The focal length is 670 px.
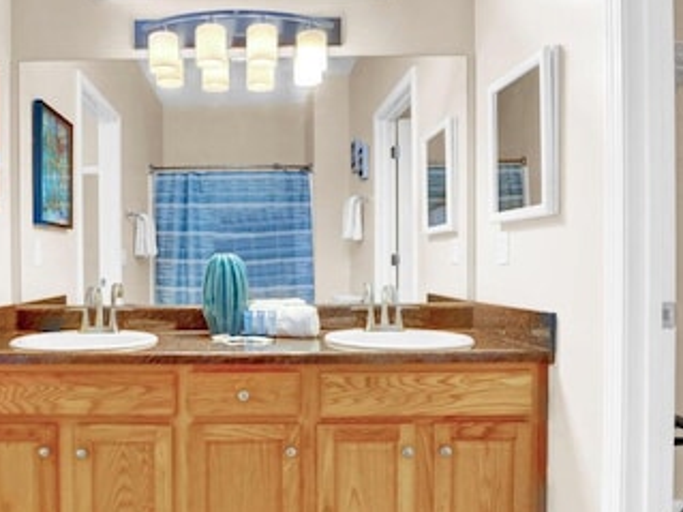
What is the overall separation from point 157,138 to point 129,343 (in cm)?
87

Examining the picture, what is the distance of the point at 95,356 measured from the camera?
195 centimetres

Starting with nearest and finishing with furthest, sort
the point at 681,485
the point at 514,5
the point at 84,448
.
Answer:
the point at 84,448
the point at 514,5
the point at 681,485

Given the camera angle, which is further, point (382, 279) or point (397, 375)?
point (382, 279)

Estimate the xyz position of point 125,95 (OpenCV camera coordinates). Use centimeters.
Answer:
(-85, -62, 254)

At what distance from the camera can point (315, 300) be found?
102 inches

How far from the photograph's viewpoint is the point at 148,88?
2.53m

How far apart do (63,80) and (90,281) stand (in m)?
0.80

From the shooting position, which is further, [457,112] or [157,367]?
[457,112]

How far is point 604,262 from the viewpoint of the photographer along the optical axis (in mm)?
1740

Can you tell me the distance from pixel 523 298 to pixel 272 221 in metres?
0.96

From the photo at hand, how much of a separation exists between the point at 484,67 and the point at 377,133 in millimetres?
455

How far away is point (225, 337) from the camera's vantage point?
2329mm

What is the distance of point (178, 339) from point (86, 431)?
48 centimetres

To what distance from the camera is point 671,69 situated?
5.63 feet

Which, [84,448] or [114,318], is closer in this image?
[84,448]

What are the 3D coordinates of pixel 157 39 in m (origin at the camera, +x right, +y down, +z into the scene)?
(-0.70, -0.82, 2.49)

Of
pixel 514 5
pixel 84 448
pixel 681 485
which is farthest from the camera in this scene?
pixel 681 485

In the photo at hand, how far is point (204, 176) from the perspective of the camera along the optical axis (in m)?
2.54

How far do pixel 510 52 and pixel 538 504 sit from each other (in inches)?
57.6

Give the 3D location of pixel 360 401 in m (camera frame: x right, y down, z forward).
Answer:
(0.05, 0.45, 2.04)

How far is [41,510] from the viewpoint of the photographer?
1925mm

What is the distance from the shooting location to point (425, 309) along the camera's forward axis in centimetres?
261
